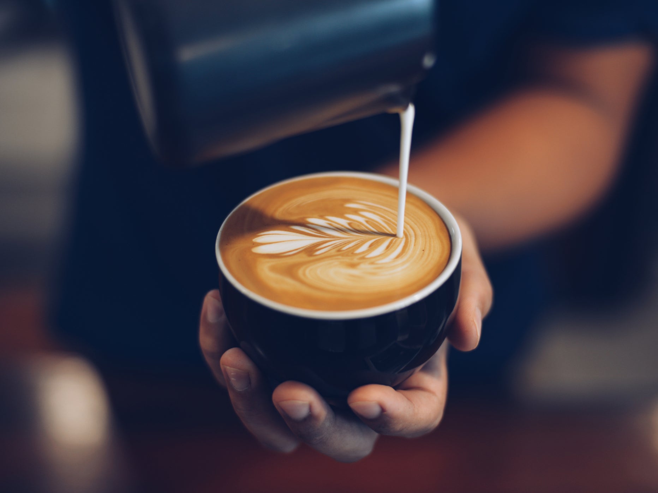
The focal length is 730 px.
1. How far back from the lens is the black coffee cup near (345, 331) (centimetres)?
~30.2 cm.
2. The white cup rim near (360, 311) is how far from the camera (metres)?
~0.300 m.
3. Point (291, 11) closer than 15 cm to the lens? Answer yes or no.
No.
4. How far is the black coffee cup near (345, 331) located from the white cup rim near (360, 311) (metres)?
~0.011 m.
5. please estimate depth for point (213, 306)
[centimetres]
~35.8 cm.
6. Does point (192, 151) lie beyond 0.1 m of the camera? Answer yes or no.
Yes.
